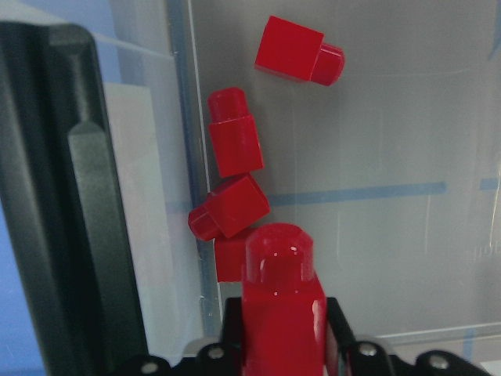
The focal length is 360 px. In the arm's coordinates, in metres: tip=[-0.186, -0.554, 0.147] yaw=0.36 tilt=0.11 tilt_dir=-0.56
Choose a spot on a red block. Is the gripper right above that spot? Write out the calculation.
Red block: pixel (278, 305)
Where the gripper would land: (280, 319)
Gap right in the picture ≈ -0.004 m
Gap up in the picture ≈ 0.018 m
Picture right, in the arm's axes = (cos(yaw), sin(yaw)) = (cos(0.36), sin(0.36)) = (0.936, 0.352)
Picture up, in the arm's axes = (-sin(yaw), cos(yaw)) = (-0.352, 0.936)
Move = gap right × picture right + gap up × picture up = -0.004 × (0.936, 0.352) + 0.018 × (-0.352, 0.936) = (-0.010, 0.015) m
Target = tip + move = (-0.186, -0.554) + (-0.010, 0.015) = (-0.196, -0.539) m
Length of the move = √((-0.010)² + 0.015²) = 0.018 m
Lined up (within 0.02 m)? 0.018 < 0.02, so yes
